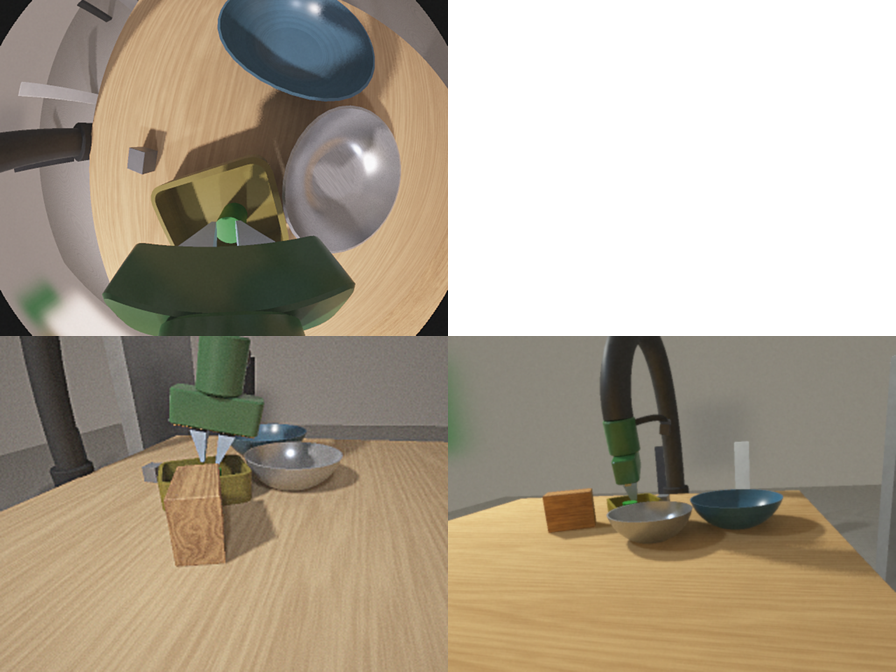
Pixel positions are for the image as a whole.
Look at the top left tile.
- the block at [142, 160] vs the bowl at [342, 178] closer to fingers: The block
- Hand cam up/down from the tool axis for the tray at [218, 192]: Up
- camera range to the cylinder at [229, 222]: 16 cm
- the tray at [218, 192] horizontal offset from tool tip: Left 1 cm
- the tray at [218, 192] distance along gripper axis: 6 cm
